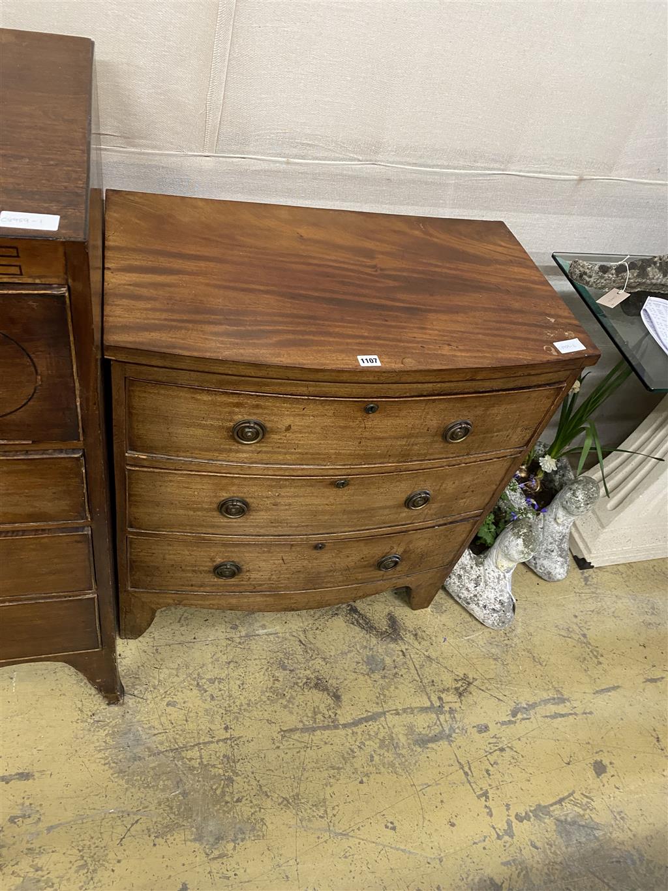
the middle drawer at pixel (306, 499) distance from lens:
2.0 metres
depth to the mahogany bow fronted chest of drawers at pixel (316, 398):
1.7 metres
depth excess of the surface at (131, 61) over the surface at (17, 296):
0.5 metres
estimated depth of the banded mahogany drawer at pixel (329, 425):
1.8 metres
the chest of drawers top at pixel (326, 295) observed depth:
1.8 metres
